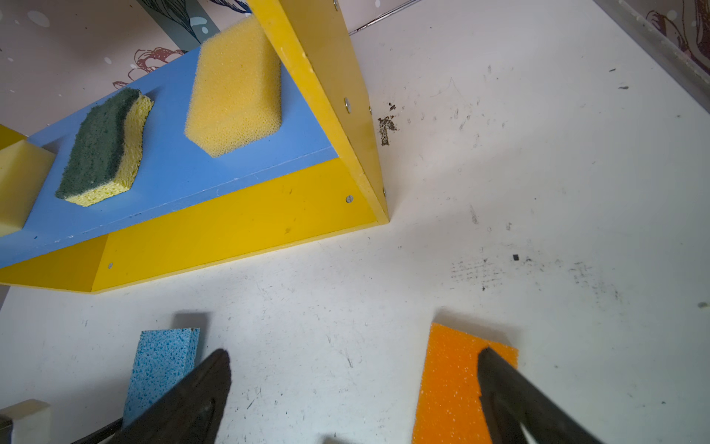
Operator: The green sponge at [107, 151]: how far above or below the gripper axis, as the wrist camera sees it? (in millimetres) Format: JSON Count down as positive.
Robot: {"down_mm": -38}
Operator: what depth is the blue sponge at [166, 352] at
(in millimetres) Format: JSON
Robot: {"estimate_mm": 295}
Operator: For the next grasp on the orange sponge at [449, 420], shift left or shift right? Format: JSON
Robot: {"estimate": "right"}
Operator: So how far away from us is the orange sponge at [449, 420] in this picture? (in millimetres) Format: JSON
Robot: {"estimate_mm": 197}
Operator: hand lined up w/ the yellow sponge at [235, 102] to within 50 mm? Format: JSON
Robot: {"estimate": false}
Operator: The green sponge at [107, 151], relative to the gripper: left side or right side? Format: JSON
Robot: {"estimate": "left"}
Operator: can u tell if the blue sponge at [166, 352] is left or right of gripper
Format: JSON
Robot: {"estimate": "left"}
